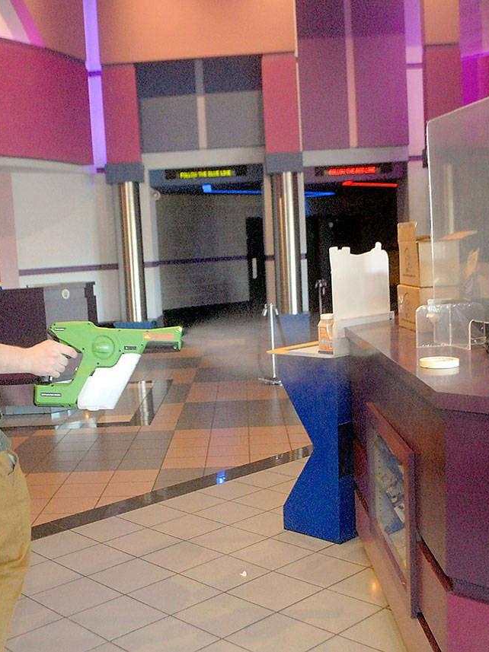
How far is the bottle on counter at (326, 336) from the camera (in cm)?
352.5
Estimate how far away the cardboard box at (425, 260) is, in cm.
321.7
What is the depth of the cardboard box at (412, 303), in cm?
334.6
